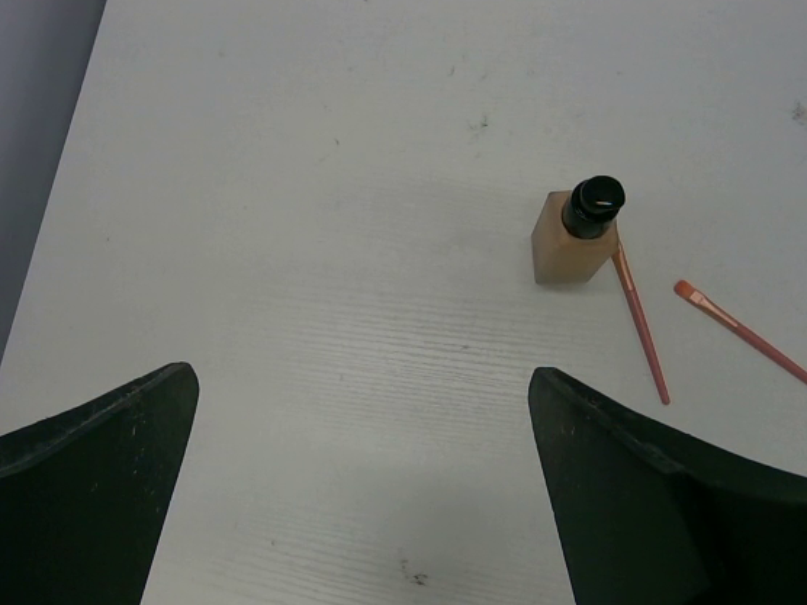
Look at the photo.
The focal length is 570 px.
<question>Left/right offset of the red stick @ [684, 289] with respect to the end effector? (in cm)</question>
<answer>right: 17.8 cm</answer>
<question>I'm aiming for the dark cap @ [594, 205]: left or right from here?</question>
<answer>right</answer>
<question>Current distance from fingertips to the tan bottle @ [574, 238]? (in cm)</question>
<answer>16.1 cm</answer>
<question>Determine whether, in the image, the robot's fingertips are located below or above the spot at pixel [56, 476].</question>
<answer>above</answer>
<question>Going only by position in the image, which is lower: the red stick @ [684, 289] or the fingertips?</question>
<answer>the fingertips</answer>
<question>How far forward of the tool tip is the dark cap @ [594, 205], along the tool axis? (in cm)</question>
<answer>10.9 cm</answer>
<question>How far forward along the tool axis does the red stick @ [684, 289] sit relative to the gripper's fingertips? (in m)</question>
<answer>0.135 m</answer>
